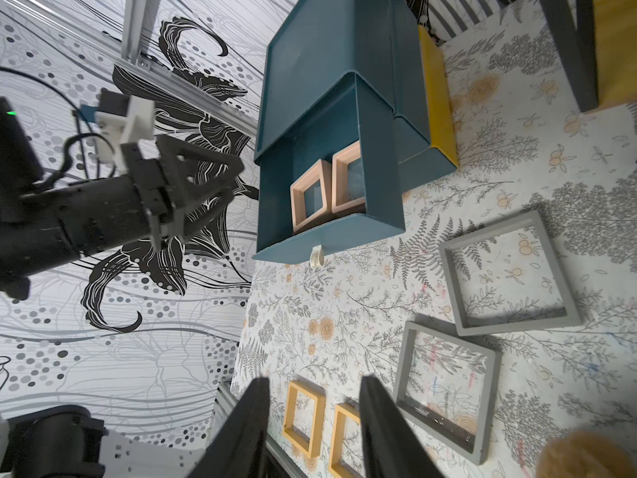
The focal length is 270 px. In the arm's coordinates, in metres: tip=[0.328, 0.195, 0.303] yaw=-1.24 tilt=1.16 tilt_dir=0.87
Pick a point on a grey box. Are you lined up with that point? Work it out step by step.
Grey box: at (568, 317)
Where the gripper would land, going straight down: (540, 383)
Gap right in the picture ≈ 0.041 m
Gap up in the picture ≈ 0.051 m
Picture right, in the arm's axes = (cos(yaw), sin(yaw)) = (cos(-1.24), sin(-1.24)) = (0.325, -0.946)
Picture up, in the arm's axes = (-sin(yaw), cos(yaw)) = (0.946, 0.325)
Move = gap right × picture right + gap up × picture up = 0.041 × (0.325, -0.946) + 0.051 × (0.946, 0.325) = (0.062, -0.022) m
Target = tip + move = (0.328, 0.195) + (0.062, -0.022) = (0.390, 0.173) m
Length of the move = √(0.062² + (-0.022)²) = 0.066 m
Lined up (within 0.02 m)? 0.066 ≥ 0.02, so no
